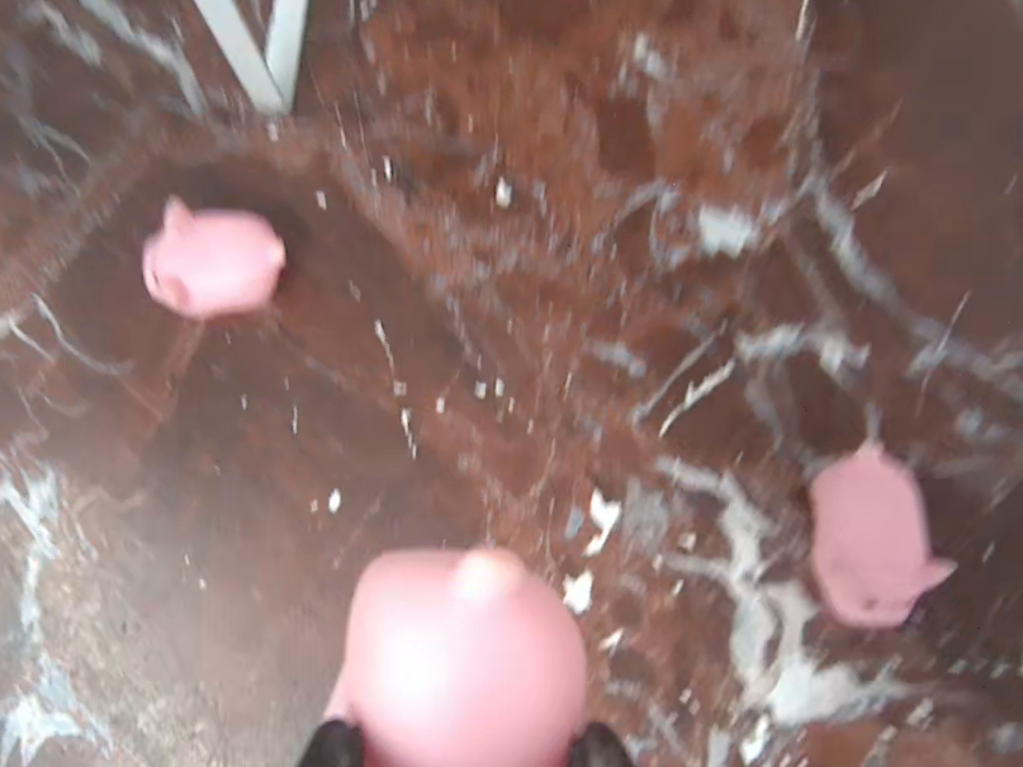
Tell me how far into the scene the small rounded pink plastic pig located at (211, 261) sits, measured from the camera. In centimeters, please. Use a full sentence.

In this image, the depth of the small rounded pink plastic pig located at (211, 261) is roughly 27.8 centimeters.

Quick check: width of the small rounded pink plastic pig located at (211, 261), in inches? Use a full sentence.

The small rounded pink plastic pig located at (211, 261) is approximately 1.8 inches in width.

